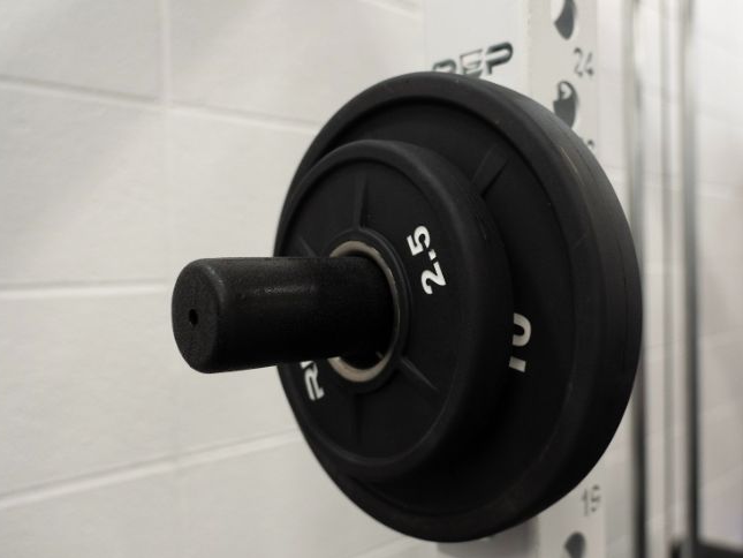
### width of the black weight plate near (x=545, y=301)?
around 21.3 cm

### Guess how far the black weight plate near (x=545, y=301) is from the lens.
around 44.1 cm

